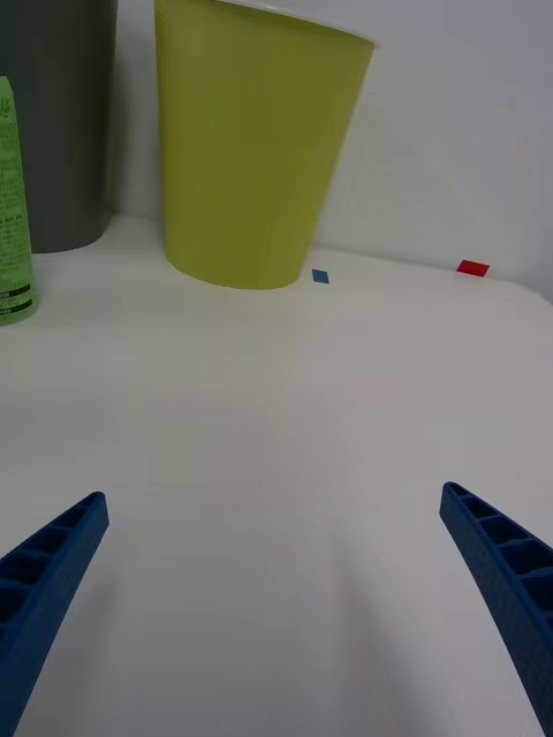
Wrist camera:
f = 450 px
Who is nearer to the camera, the spot at 134,460 or the spot at 381,2? The nearer one is the spot at 134,460.
Measured from the camera, is the spot at 85,351 farther than the spot at 142,632? Return a boolean. true
depth of the spot at 434,647 It's 19.7 centimetres away.
Between the spot at 381,2 and the spot at 343,153, what's the distance? It's about 15.0 centimetres.
